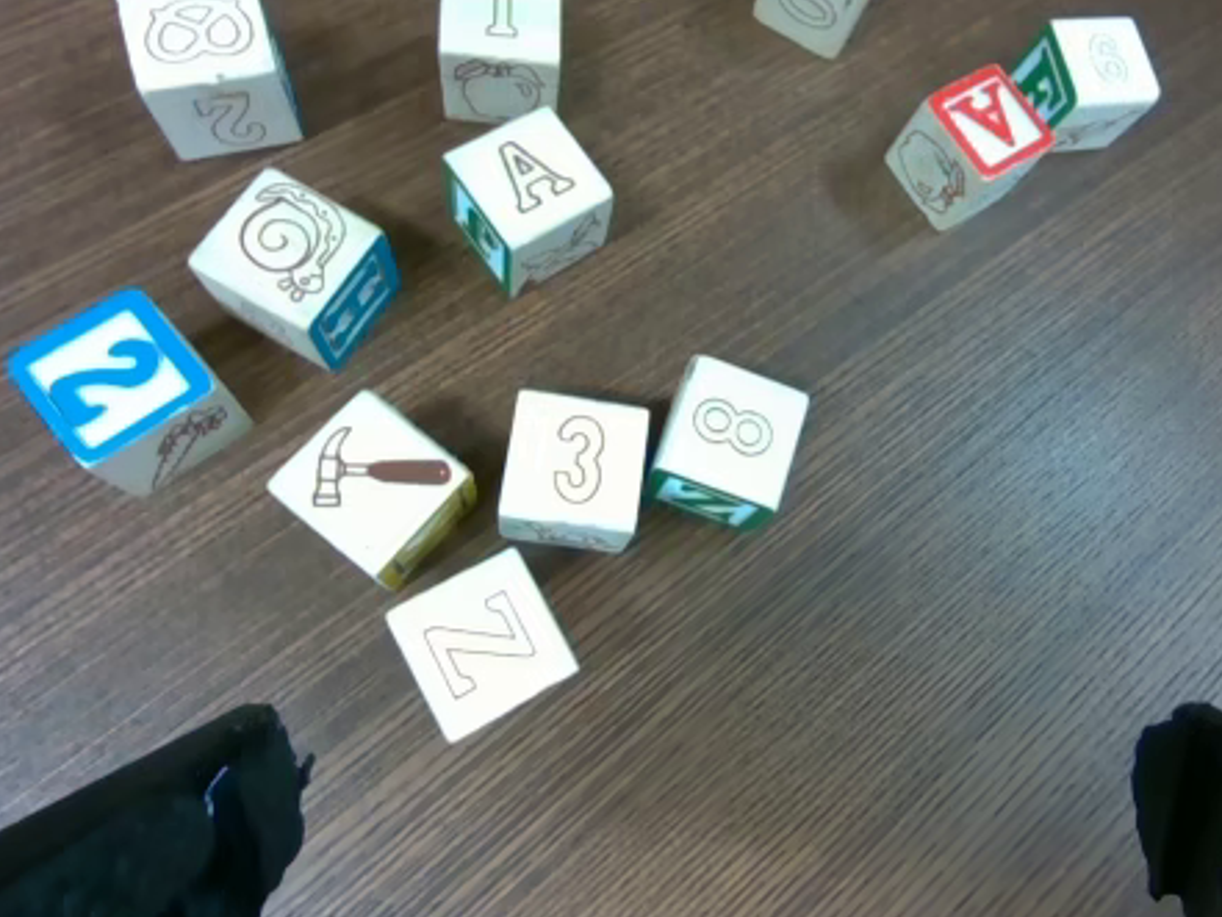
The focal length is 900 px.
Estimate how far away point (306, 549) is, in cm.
21.4
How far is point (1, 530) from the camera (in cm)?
20.1
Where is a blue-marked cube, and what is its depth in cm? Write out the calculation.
Location: (139, 411)
Edge pixels: (69, 322), (187, 470)
Size in pixels = sqrt((187 - 69)^2 + (470 - 322)^2) = 189 px
Actual size ≈ 3.9 cm
Depth = focal length * actual size / size in pixels = 900 * 3.9 / 189 = 18.6 cm
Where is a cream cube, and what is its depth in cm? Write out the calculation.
Location: (369, 486)
Edge pixels: (330, 538), (422, 435)
Size in pixels = sqrt((422 - 330)^2 + (538 - 435)^2) = 138 px
Actual size ≈ 2.9 cm
Depth = focal length * actual size / size in pixels = 900 * 2.9 / 138 = 18.9 cm
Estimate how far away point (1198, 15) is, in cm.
32.7
